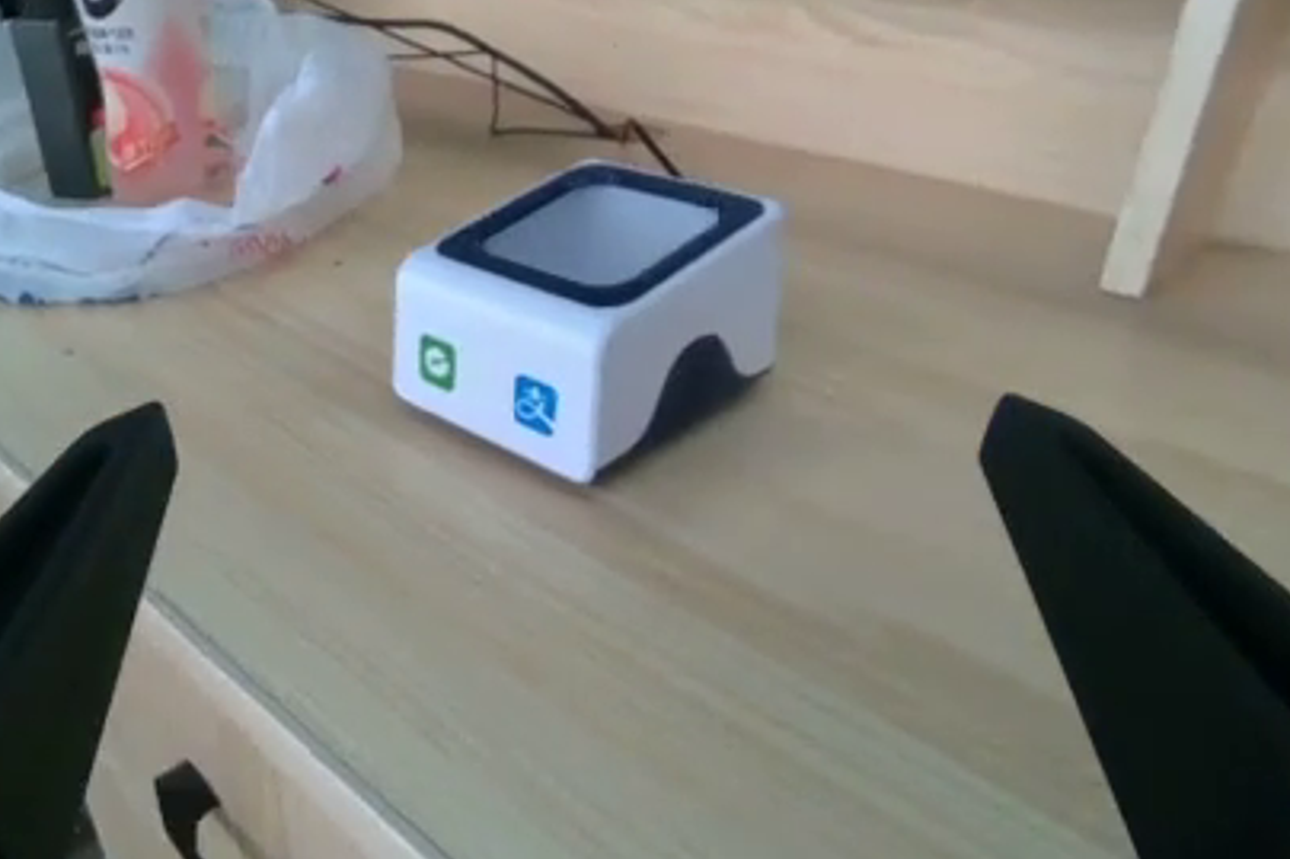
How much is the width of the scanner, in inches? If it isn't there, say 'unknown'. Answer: 5 inches
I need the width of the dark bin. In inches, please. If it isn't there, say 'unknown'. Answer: unknown
